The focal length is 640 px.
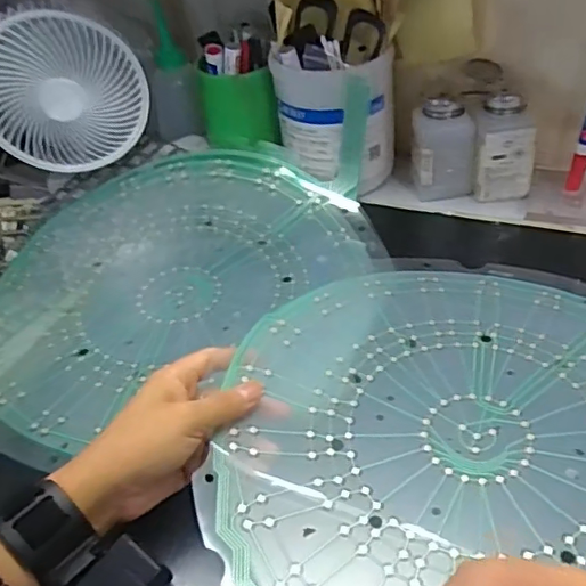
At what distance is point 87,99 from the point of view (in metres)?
0.601

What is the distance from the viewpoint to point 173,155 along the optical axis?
2.234ft

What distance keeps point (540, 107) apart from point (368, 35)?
18.6 cm

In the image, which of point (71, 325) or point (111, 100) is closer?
point (71, 325)

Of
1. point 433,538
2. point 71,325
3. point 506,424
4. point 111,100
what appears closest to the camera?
point 433,538

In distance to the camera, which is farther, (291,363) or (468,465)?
(291,363)

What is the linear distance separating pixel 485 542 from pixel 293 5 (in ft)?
1.469

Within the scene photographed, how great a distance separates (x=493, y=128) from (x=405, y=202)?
106 millimetres

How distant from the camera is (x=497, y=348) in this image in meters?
0.481

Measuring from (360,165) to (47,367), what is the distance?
0.332 m

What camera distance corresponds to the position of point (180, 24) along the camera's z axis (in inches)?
27.05

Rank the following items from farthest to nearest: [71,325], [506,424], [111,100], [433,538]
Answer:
[111,100] → [71,325] → [506,424] → [433,538]

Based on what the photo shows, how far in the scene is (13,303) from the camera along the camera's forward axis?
22.57 inches

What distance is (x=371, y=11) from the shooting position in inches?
22.18

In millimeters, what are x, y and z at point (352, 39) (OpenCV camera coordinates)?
(54, -225, 582)

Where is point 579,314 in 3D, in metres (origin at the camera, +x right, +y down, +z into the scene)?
(0.227, 0.017, 0.495)

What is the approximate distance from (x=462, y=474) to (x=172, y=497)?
18.5cm

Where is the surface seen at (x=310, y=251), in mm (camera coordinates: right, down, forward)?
(17, -38, 597)

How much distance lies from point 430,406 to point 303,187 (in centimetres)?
27.7

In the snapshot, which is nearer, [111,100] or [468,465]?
[468,465]

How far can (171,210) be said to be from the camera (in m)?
0.637

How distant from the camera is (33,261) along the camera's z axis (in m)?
0.610

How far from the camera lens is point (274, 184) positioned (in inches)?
25.18
